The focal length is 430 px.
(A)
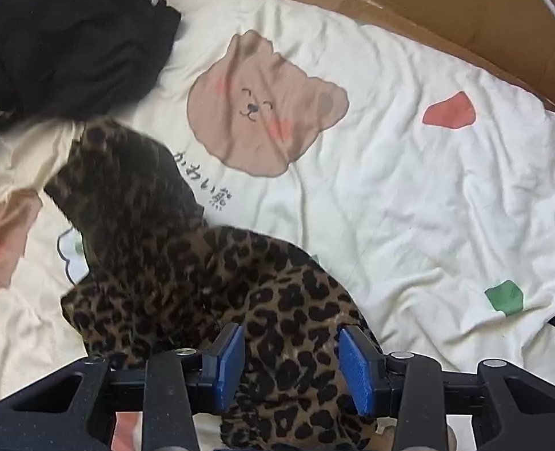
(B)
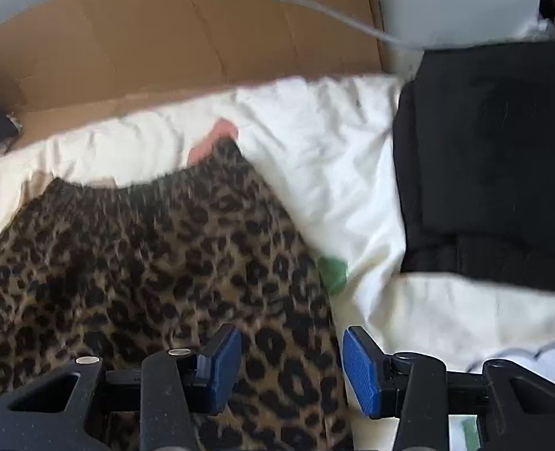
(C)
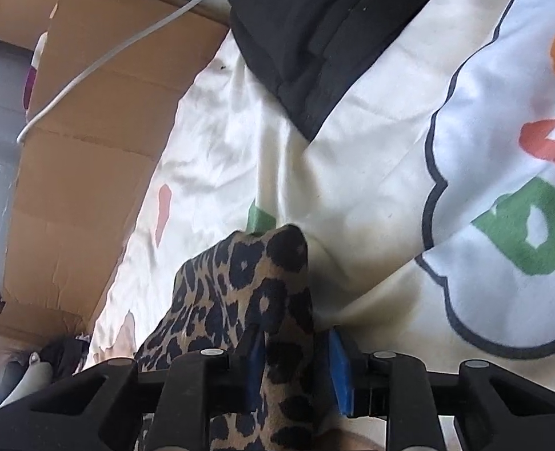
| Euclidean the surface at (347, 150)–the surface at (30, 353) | 102 cm. |
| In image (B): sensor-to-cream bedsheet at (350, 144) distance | 43 cm. |
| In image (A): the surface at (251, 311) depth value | 35 cm. |
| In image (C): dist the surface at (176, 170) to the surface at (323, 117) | 26 cm. |
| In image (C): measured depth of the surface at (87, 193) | 63 cm. |
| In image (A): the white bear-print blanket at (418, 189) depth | 46 cm. |
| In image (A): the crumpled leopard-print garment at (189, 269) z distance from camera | 35 cm. |
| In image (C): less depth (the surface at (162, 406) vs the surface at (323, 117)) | The surface at (162, 406). |
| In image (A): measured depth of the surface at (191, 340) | 36 cm. |
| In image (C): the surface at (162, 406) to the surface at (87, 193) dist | 63 cm. |
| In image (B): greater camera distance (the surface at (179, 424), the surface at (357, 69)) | The surface at (357, 69). |
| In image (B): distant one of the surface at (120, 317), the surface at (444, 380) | The surface at (120, 317). |
